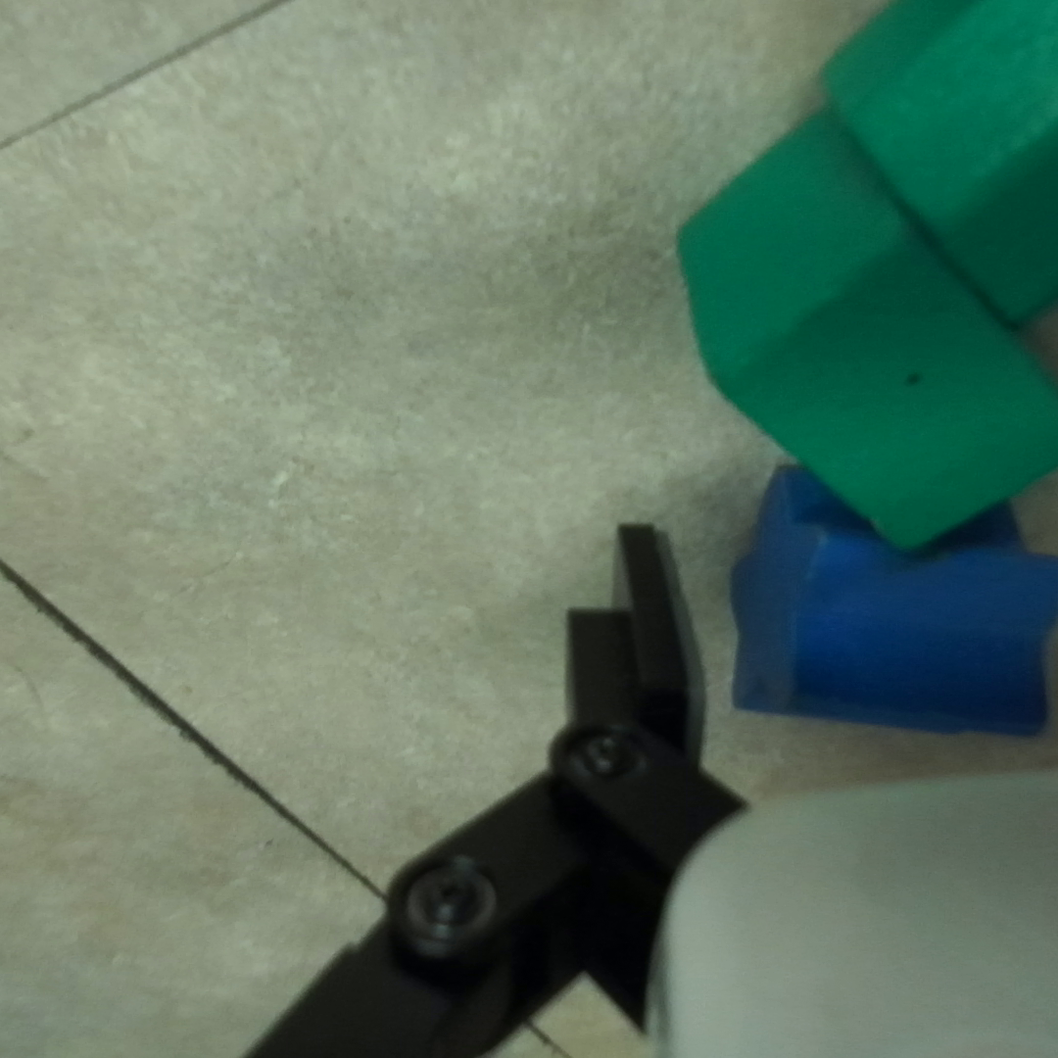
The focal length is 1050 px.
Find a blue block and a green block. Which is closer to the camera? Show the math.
Blue block: at (895, 637), depth ≈ 15.5 cm
Green block: at (863, 354), depth ≈ 11.4 cm
Depths: 11.4 < 15.5
Closer to the camera: green block
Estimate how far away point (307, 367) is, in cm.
16.1
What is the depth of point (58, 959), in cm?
31.1
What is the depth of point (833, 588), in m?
0.15
